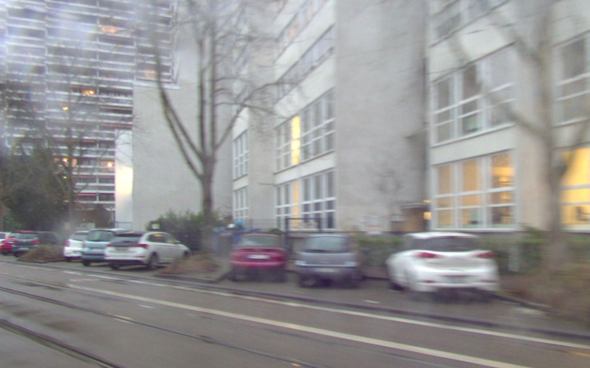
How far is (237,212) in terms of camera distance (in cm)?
3803

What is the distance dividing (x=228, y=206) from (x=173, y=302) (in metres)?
28.8

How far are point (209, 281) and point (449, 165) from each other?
462 inches

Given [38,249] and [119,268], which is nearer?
[119,268]

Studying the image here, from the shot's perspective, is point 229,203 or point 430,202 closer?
point 430,202

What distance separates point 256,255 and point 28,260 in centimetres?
1525

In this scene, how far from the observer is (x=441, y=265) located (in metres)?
9.91

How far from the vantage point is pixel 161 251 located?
65.5 feet

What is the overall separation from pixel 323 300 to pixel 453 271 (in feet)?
9.35

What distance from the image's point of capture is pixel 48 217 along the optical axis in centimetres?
4509

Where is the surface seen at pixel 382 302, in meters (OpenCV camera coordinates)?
(1.91, 2.49, 10.63)

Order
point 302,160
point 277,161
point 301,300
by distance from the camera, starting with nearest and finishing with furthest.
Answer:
point 301,300 → point 302,160 → point 277,161

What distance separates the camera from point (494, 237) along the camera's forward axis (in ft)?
59.3

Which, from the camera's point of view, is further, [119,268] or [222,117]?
[222,117]

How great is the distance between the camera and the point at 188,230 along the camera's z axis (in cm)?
3211

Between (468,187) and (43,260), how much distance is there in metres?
20.3

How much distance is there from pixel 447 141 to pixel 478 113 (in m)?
2.54

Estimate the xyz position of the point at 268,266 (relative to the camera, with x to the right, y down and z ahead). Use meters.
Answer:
(-0.74, 2.29, 14.28)

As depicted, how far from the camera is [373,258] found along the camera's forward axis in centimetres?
1873

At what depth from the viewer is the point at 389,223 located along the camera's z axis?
23518 mm

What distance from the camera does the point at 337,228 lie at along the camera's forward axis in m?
22.8

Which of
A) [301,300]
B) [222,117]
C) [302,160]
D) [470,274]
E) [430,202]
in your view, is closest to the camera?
[470,274]

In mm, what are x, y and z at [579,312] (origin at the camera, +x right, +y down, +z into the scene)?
(4634, 2028, 7707)
